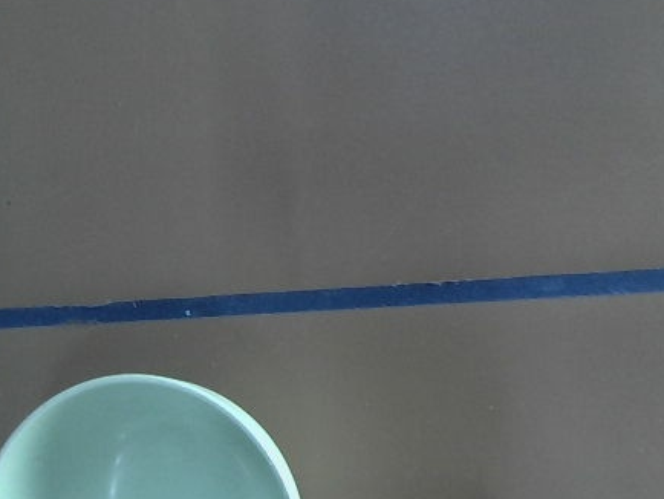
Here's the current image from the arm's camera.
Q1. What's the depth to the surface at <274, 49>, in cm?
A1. Roughly 33.6 centimeters.

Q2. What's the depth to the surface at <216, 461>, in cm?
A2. Roughly 32.3 centimeters.

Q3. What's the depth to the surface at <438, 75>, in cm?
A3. Roughly 32.1 centimeters.

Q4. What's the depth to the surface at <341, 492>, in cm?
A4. Roughly 32.2 centimeters.

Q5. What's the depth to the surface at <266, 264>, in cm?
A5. Roughly 33.3 centimeters.

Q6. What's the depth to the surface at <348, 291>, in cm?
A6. Roughly 32.5 centimeters.

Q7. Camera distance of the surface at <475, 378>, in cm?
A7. Roughly 31.2 centimeters.

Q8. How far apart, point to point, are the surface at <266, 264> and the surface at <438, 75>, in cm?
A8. Roughly 11.8 centimeters.

